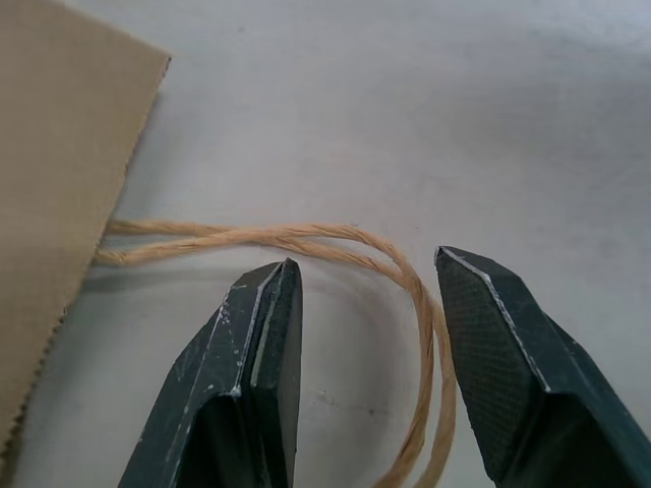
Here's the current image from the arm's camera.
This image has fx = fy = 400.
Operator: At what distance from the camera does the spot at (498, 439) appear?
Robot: 6.8 cm
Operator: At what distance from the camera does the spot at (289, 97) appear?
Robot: 14.9 cm
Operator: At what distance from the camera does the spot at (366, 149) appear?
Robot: 14.0 cm
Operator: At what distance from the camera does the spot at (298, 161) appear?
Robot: 13.5 cm
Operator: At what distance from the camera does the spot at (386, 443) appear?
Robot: 9.4 cm
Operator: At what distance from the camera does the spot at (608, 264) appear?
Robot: 12.8 cm
